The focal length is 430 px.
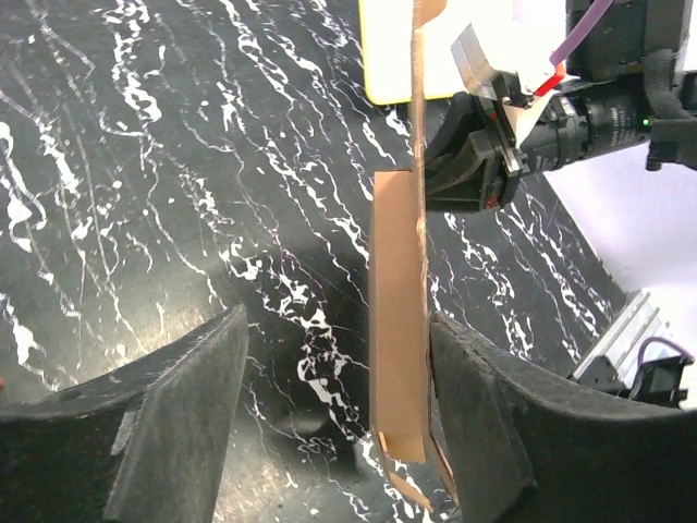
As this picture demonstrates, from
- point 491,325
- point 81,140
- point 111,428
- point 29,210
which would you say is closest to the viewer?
point 111,428

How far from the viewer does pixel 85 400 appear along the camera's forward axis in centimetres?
7.0

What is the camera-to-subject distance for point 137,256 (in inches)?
15.00

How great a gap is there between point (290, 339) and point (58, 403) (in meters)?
0.354

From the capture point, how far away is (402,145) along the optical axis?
57.6 cm

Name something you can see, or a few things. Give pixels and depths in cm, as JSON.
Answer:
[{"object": "box", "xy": [396, 327], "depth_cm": 15.9}]

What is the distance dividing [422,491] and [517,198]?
440 mm

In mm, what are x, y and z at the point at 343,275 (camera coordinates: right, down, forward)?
(3, 12, 469)

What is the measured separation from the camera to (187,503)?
9.6 cm

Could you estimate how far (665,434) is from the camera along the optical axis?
0.043 metres

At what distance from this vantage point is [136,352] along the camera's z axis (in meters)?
0.356

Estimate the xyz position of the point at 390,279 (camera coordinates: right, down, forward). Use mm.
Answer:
(19, 6, 166)

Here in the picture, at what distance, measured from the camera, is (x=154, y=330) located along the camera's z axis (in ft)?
1.205

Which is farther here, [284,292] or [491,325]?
[491,325]

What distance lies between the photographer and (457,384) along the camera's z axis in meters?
0.111

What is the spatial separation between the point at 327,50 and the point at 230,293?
36.7cm

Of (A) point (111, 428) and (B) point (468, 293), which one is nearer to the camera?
(A) point (111, 428)

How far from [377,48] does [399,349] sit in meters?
0.469
